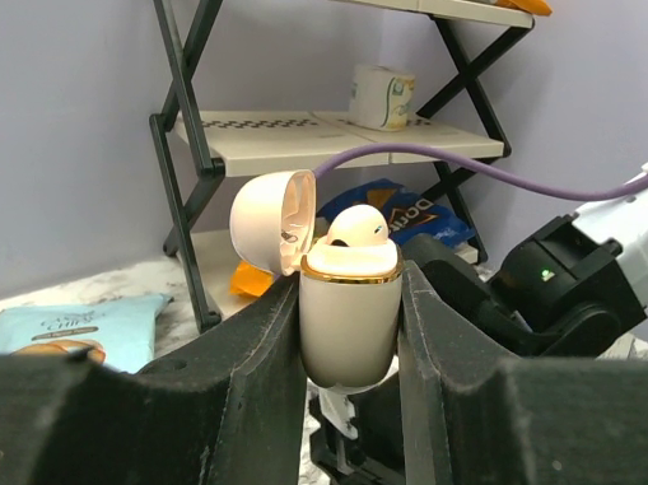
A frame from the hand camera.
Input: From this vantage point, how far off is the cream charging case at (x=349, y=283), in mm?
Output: About 108 mm
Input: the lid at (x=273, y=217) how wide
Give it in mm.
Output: About 22 mm
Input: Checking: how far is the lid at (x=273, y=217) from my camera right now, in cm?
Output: About 12.0 cm
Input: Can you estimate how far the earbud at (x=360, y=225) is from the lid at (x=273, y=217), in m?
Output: About 0.023 m
